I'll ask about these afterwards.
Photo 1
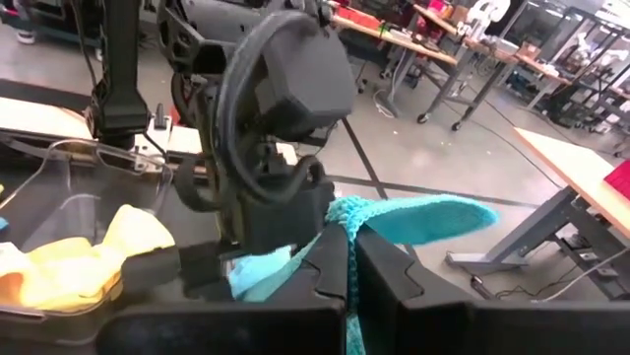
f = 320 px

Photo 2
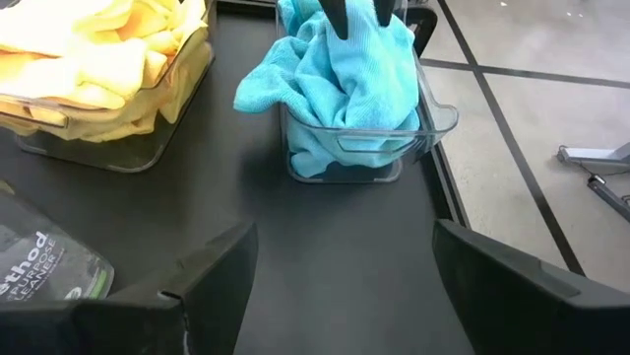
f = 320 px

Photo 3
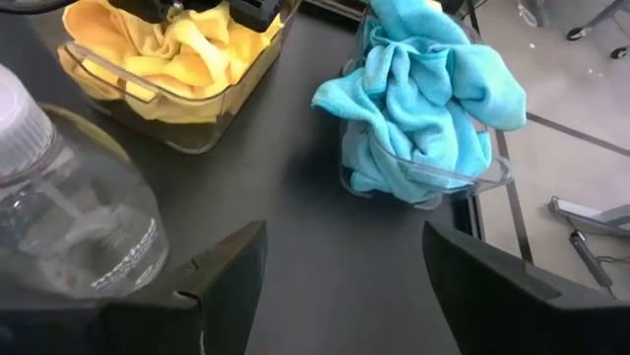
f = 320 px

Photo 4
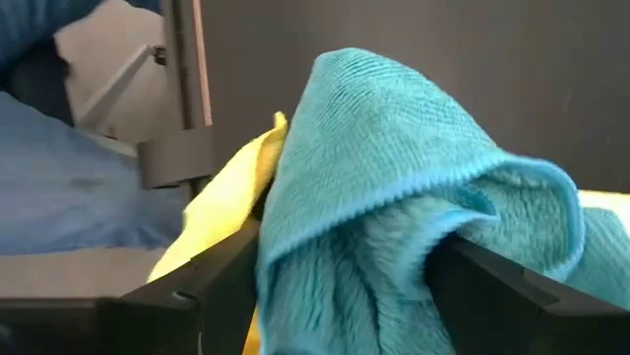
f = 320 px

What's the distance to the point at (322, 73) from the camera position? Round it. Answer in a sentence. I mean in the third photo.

I'd say 0.5 m.

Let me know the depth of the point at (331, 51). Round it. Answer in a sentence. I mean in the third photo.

It's roughly 0.5 m from the lens.

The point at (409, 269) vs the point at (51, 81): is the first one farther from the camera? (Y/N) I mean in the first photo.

N

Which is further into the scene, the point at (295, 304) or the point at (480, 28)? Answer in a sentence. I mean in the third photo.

The point at (480, 28) is the more distant one.

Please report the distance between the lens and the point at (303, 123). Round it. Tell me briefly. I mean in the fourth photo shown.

Looks like 0.1 m.

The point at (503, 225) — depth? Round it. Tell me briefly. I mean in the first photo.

2.6 m from the camera.

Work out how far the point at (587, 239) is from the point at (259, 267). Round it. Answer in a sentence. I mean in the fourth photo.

They're about 0.1 m apart.

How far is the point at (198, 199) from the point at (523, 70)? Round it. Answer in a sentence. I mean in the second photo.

It comes to 2.4 m.

